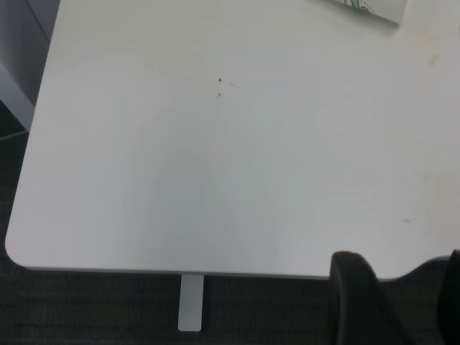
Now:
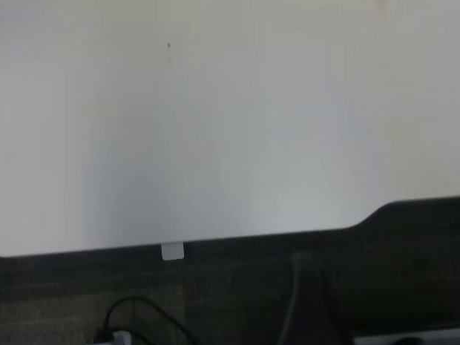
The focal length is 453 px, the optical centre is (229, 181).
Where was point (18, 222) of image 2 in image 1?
[45, 231]
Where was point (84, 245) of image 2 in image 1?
[107, 261]
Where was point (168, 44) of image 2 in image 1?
[219, 80]
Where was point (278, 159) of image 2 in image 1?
[318, 196]
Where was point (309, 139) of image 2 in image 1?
[352, 180]
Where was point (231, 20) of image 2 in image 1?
[281, 63]
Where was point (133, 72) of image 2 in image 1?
[181, 101]
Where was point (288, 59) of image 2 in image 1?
[334, 102]
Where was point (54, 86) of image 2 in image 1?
[104, 107]
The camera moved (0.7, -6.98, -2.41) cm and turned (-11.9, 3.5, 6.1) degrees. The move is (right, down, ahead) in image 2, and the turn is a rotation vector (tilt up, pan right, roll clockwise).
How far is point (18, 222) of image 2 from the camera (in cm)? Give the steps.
In image 1: (45, 231)
Lens distortion: small
Corrected for the turn = (45, 231) rotated by (11.9, -3.5, -6.1) degrees = (15, 158)
Shift in y = 158 - 222 = -64 px
Pixels from centre = 158 - 181 = -23 px
Depth = (focal length × move down - pixels from centre × move ahead) / shift = (453 × (-6.98) - (-23) × (-2.41)) / (-64) = (-3161.94 - 55.43) / (-64) = -3217.37 / (-64) = 50.3 cm
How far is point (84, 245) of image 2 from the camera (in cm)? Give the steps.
In image 1: (107, 261)
Lens distortion: small
Corrected for the turn = (107, 261) rotated by (11.9, -3.5, -6.1) degrees = (83, 181)
Shift in y = 181 - 245 = -64 px
Pixels from centre = 181 - 181 = 0 px
Depth = (focal length × move down - pixels from centre × move ahead) / shift = (453 × (-6.98) - 0 × (-2.41)) / (-64) = (-3161.94 - 0) / (-64) = -3161.94 / (-64) = 49.4 cm
